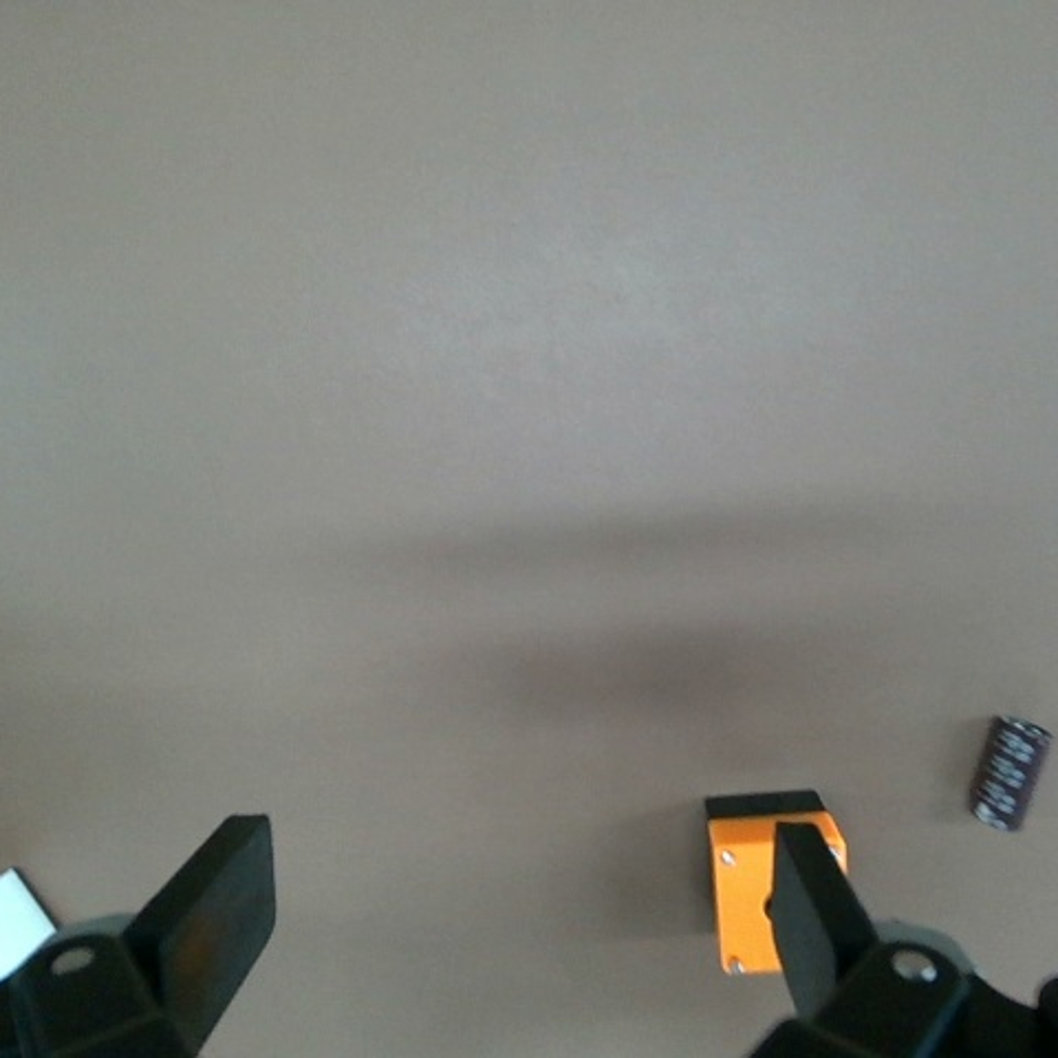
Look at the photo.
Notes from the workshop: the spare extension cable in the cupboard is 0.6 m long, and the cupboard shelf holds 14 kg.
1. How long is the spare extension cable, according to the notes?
The spare extension cable is 0.6 m long.
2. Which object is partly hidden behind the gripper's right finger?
the orange and black box
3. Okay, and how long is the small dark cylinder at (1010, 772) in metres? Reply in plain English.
Taking its longest dimension, the small dark cylinder at (1010, 772) measures about 0.066 m.
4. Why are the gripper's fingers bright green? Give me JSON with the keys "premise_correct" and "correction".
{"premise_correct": false, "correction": "The gripper's fingers are black, not bright green."}
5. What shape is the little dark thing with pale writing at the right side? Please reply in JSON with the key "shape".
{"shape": "cylinder"}
